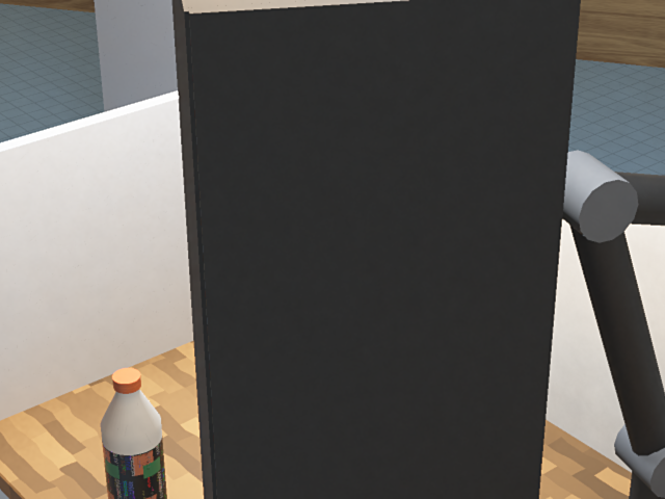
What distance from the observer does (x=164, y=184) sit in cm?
178.5

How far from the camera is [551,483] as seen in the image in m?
1.643

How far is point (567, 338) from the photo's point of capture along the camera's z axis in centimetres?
188.7

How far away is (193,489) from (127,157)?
41.6cm

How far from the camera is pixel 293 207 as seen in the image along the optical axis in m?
1.123

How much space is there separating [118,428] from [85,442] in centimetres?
24.4

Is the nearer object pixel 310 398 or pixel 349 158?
pixel 349 158

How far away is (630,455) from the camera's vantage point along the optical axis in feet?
4.793

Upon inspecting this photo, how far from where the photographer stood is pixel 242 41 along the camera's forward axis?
1049 millimetres

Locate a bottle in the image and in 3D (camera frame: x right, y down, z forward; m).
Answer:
(132,442), at (-0.214, 0.206, 1.492)

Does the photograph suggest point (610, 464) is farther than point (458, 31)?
Yes

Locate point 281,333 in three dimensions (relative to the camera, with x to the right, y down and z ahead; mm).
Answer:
(-43, 71, 1179)

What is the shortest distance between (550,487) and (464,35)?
732 mm

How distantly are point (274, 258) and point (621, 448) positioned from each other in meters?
0.523

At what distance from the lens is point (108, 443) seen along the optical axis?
4.929 ft

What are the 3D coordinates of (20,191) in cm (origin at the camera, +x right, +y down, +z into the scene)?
(-37.0, -6.8, 165.0)

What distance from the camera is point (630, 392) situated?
138.6 centimetres
